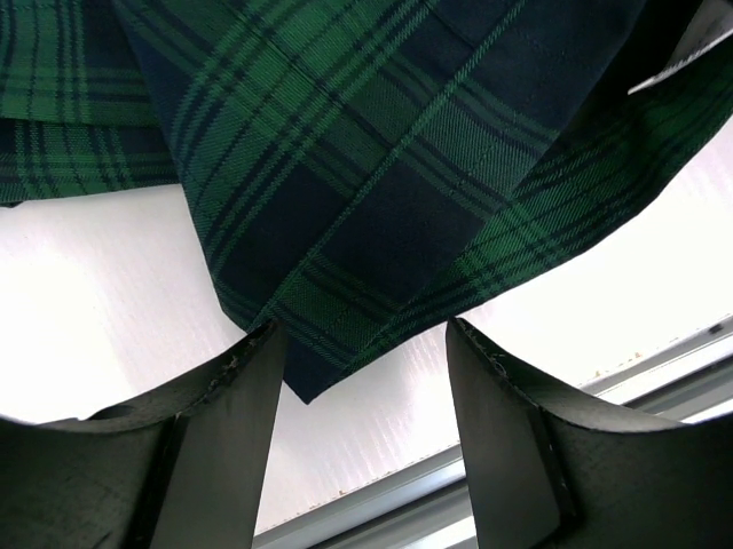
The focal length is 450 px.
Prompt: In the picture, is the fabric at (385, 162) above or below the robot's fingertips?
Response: above

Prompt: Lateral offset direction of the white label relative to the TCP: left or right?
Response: right

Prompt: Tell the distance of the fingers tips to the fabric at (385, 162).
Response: about 53 mm

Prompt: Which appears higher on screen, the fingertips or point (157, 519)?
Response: the fingertips

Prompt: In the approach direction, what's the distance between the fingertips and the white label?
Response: about 59 mm

